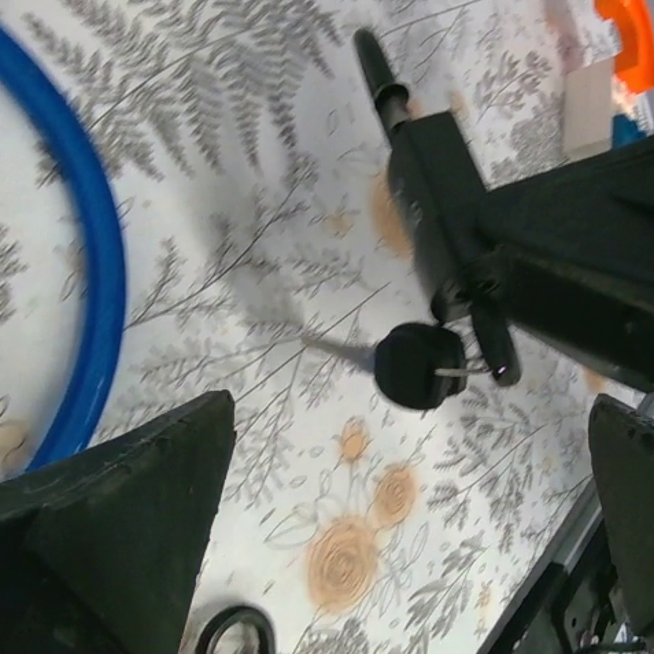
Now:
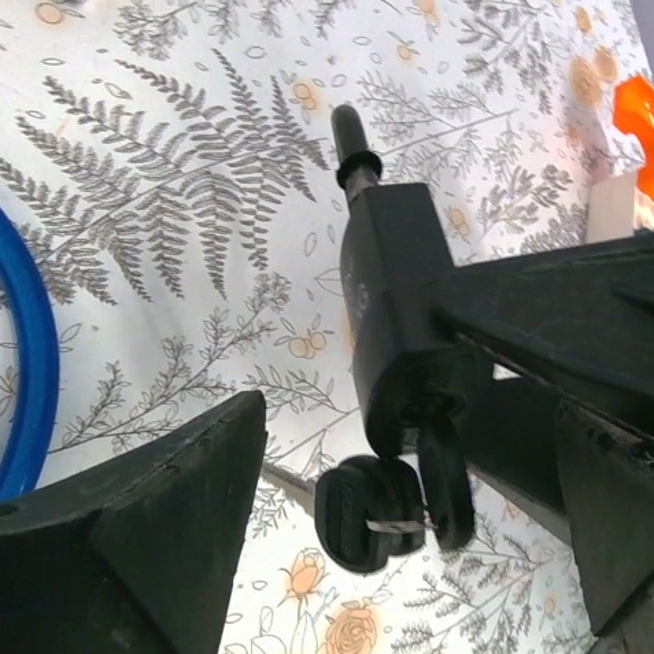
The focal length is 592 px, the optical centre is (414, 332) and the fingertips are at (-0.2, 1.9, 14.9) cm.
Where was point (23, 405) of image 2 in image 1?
[96, 282]
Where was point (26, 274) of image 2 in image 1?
[77, 145]
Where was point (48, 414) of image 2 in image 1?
[120, 292]
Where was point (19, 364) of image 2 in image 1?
[84, 239]
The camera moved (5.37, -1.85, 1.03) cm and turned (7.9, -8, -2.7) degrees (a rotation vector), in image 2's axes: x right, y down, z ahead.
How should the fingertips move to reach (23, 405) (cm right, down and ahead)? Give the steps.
Match in image 1: (96, 282)
Lens distortion: small
With the camera's turn undone = (96, 282) rotated by (-7.9, 8, 2.7) degrees = (197, 352)
Parallax in x = 197 - 23 = 174 px
Pixels from centre = 197 - 414 = -217 px
Depth = (focal length · move right - pixels from centre · move ahead) / parallax = (592 · 5.37 - (-217) · 1.03) / 174 = (3179.04 - (-223.51)) / 174 = 3402.55 / 174 = 19.6 cm
Right of the camera = (x - centre x) · depth / focal length = (23 - 414) · 19.6 / 592 = -12.9 cm
Down from the camera = (y - centre y) · depth / focal length = (405 - 332) · 19.6 / 592 = 2.4 cm
Offset = (right, down, depth) - fingertips = (-12.9, 2.4, 19.6) - (-0.2, 1.9, 14.9) = (-12.7, 0.5, 4.7) cm
Would closing now pinch that exact spot? no
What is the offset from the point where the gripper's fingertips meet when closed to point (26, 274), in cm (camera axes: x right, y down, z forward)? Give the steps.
Match in image 1: (77, 145)
Lens distortion: small
With the camera's turn undone = (77, 145) rotated by (-7.9, 8, 2.7) degrees = (194, 228)
Parallax in x = 194 - 26 = 168 px
Pixels from centre = 194 - 414 = -220 px
Depth = (focal length · move right - pixels from centre · move ahead) / parallax = (592 · 5.37 - (-220) · 1.03) / 168 = (3179.04 - (-226.6)) / 168 = 3405.64 / 168 = 20.3 cm
Right of the camera ≈ -13.5 cm
Down from the camera ≈ -2.0 cm
Offset = (right, down, depth) - fingertips = (-13.5, -2.0, 20.3) - (-0.2, 1.9, 14.9) = (-13.3, -3.9, 5.4) cm
Would closing now pinch that exact spot? no
